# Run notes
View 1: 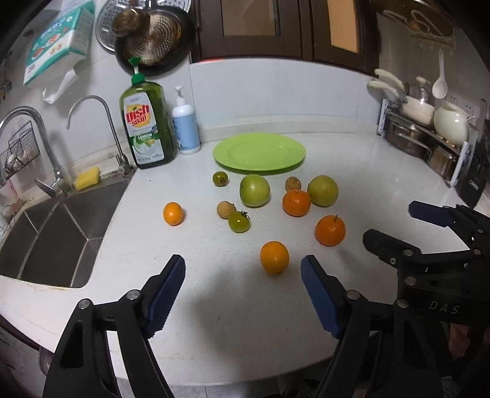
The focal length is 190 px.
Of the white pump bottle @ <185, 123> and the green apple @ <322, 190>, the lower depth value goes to the green apple.
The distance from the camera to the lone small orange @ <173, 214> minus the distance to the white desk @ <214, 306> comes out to 84 mm.
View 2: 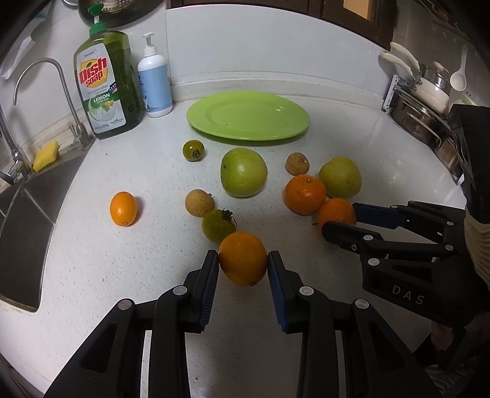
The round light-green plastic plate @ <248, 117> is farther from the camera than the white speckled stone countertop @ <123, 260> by 168 mm.
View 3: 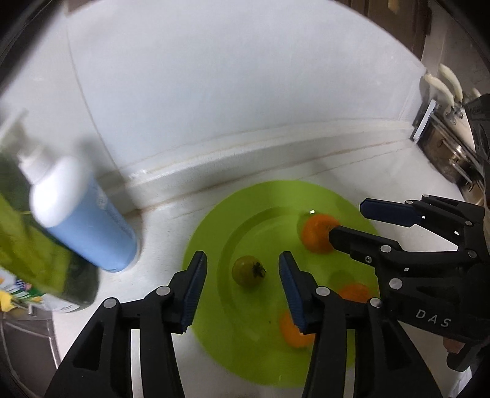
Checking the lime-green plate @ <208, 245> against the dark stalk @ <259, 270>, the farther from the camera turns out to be the lime-green plate.
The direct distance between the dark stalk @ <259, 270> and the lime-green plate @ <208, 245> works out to 57 mm.
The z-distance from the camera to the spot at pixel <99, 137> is 137 mm.
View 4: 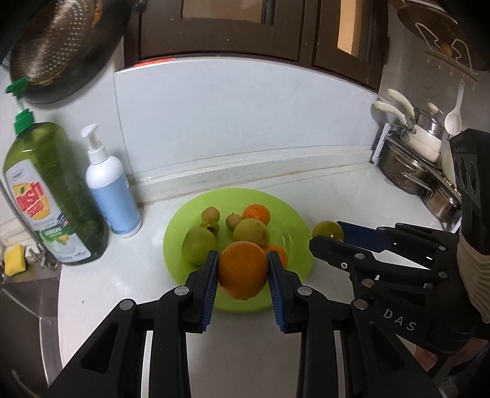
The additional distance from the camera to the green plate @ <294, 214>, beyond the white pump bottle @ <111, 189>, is 103 mm.
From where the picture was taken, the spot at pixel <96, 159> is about 181 mm away.
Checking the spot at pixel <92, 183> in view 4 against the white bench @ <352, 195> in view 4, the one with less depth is the spot at pixel <92, 183> in view 4.
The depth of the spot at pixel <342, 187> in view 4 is 421 mm.
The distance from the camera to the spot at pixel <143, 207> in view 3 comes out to 218 mm.
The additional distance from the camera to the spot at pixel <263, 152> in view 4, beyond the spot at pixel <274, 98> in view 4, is 77 mm.
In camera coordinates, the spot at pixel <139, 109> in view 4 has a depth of 230 mm.
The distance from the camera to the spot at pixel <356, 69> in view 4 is 371 mm.
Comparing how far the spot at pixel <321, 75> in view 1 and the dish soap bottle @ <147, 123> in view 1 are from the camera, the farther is the spot at pixel <321, 75> in view 1.
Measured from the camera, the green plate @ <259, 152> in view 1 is 449 mm away.
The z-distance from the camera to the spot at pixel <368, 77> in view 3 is 194 mm.
